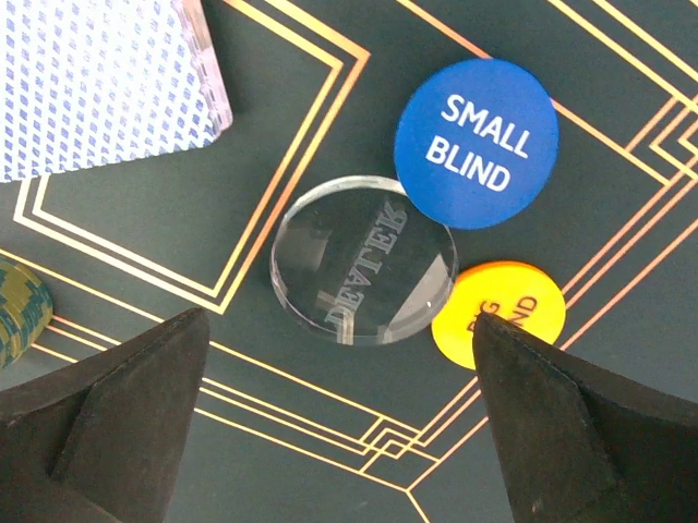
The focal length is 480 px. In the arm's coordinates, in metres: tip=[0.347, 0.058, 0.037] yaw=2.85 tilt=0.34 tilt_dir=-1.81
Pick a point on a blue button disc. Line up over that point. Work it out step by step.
Blue button disc: pixel (476, 142)
Spot straight below the gripper: (341, 281)
Error right in the picture ≈ 0.040 m
Error up in the picture ≈ 0.053 m
Picture right, in the arm's axes = (cos(yaw), sin(yaw)) = (cos(2.85), sin(2.85)) = (-0.958, 0.287)
Picture up, in the arm's axes = (-sin(yaw), cos(yaw)) = (-0.287, -0.958)
Move = error right * picture right + error up * picture up = 0.040 * (-0.958, 0.287) + 0.053 * (-0.287, -0.958) = (-0.054, -0.039) m
Target = tip + move = (0.347, 0.058) + (-0.054, -0.039) = (0.293, 0.019) m
Distance to move = sqrt((-0.054)^2 + (-0.039)^2) = 0.067 m
Lined up already (within 0.02 m)? 0.067 >= 0.02, so no
